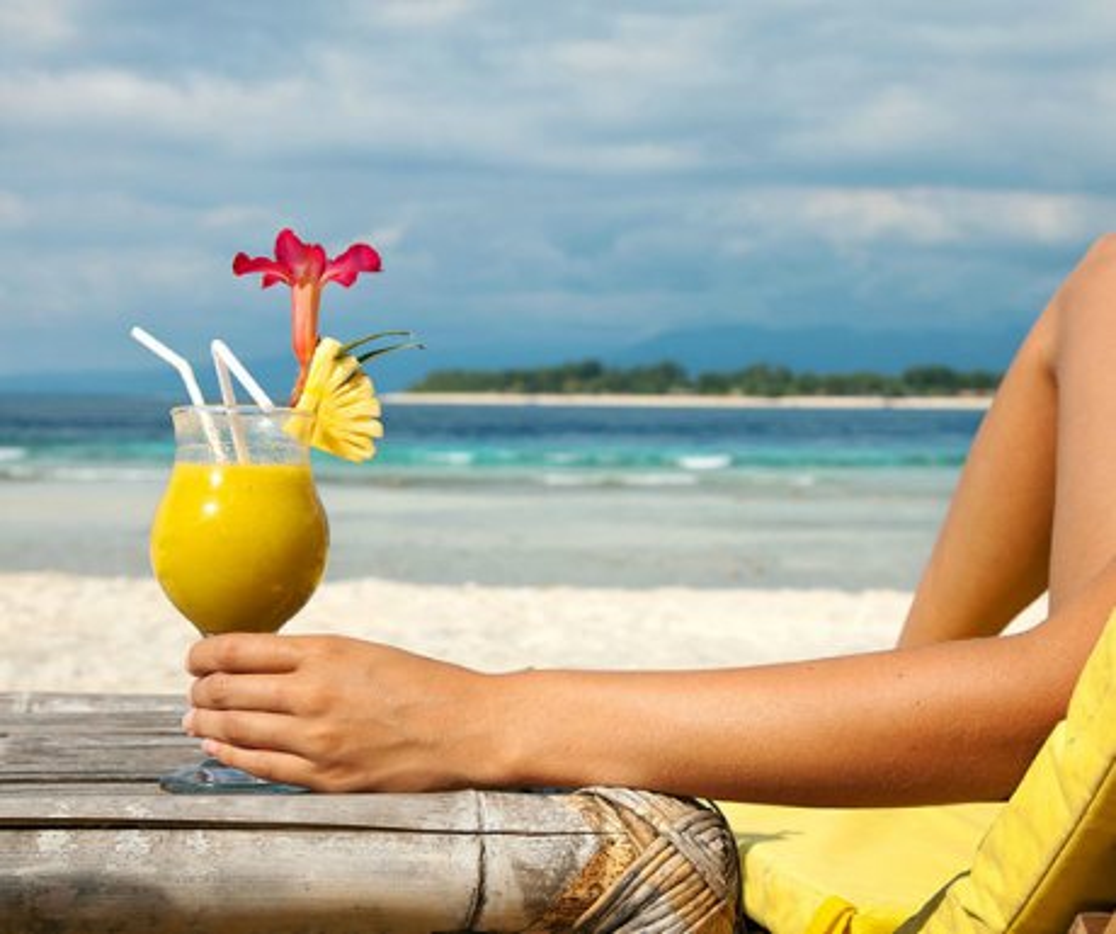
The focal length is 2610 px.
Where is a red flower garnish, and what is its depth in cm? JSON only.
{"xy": [306, 285], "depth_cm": 124.6}
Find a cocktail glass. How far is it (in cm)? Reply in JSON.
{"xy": [238, 542], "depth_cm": 129.3}
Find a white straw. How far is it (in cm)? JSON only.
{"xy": [185, 379], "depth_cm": 128.6}
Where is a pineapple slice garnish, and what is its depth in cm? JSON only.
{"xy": [338, 406], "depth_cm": 127.8}
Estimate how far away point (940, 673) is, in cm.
121.6
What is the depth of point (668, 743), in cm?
121.7
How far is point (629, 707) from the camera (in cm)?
121.9
